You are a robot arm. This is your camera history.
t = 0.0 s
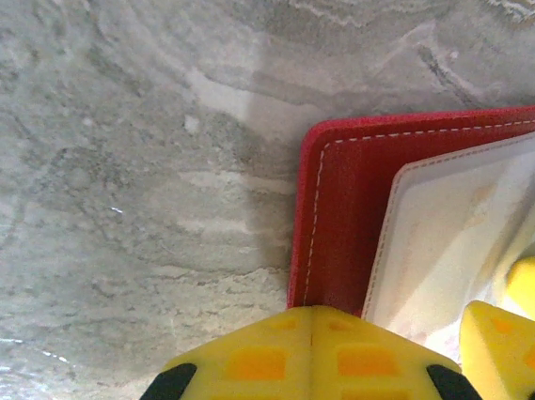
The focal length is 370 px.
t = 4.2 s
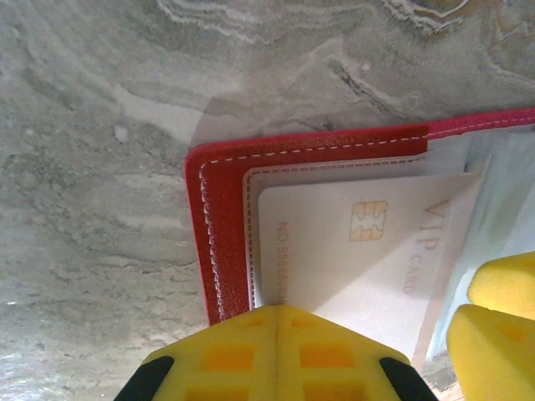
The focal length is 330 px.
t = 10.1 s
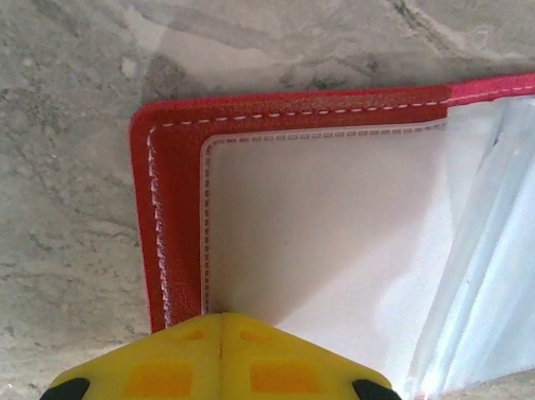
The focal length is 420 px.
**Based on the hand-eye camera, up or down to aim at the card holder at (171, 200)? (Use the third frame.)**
up

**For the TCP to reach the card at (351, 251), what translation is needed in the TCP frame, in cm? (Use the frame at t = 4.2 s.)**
right 2.1, then up 2.0, then forward 0.7

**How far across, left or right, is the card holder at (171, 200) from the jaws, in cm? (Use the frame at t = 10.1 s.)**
left 0.9

